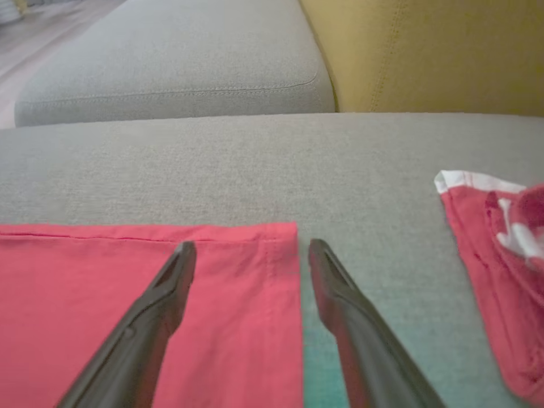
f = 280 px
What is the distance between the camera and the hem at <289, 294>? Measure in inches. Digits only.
5.4
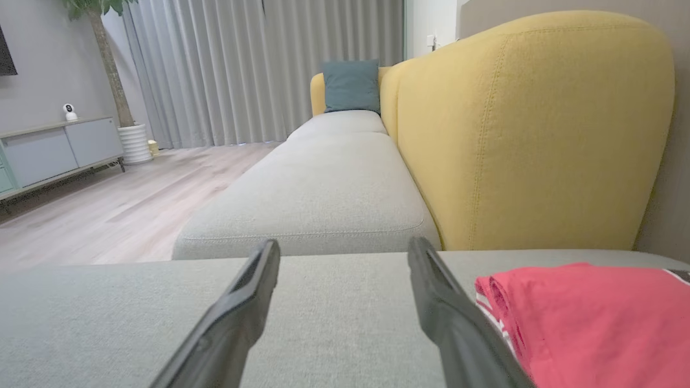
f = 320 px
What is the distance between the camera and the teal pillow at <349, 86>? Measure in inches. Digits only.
107.3
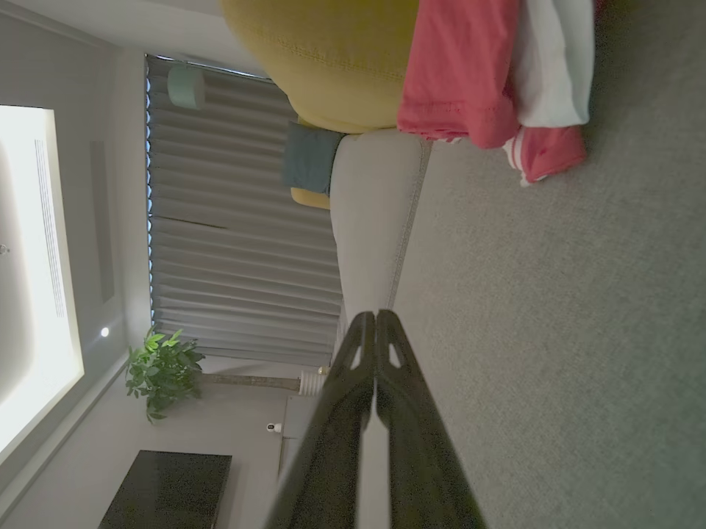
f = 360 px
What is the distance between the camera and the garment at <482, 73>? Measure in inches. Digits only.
6.9
